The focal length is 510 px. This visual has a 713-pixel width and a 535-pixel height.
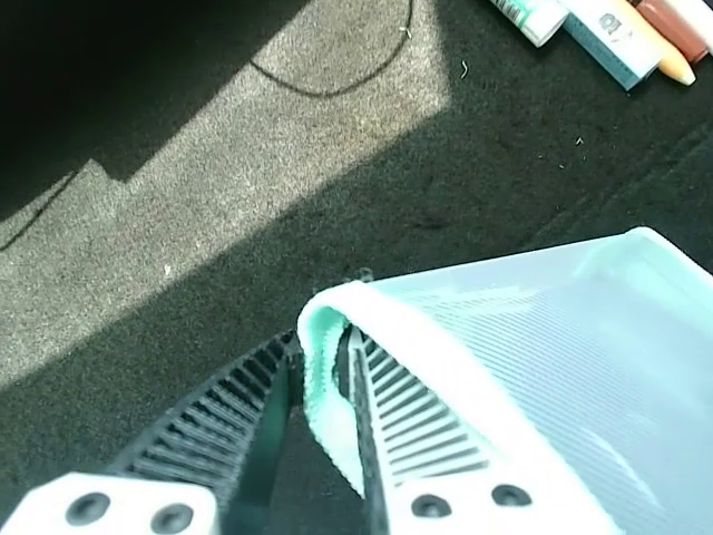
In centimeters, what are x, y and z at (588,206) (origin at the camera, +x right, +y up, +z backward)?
(11.8, 2.6, -24.7)

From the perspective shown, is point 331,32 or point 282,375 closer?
point 282,375

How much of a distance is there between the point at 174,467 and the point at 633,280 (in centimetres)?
18.3

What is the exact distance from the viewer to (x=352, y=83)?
253 millimetres

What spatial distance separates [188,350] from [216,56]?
0.153 m

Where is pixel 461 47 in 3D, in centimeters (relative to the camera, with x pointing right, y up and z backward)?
(5.6, 10.3, -24.7)

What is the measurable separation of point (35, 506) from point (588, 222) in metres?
0.245

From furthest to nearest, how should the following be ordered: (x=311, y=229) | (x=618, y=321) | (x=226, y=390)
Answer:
1. (x=311, y=229)
2. (x=618, y=321)
3. (x=226, y=390)

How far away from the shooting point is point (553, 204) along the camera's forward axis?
248 millimetres

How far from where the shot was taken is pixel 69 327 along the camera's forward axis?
0.905 feet

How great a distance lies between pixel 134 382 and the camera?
27.4cm

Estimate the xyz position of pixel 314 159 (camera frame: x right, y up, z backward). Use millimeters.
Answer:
(-16, 51, -257)

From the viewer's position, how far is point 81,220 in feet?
0.891

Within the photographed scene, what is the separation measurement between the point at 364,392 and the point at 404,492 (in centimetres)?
2.9

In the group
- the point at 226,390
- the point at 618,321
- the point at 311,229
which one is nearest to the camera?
the point at 226,390

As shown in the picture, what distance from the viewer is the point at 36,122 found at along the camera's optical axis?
0.270 m

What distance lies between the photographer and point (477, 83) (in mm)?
247

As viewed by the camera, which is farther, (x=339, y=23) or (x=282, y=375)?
(x=339, y=23)

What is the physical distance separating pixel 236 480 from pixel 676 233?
0.244 meters

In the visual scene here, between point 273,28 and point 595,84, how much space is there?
0.159 meters

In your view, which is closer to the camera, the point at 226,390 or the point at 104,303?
the point at 226,390

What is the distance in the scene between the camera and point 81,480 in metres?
0.076

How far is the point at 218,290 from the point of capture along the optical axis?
0.875ft
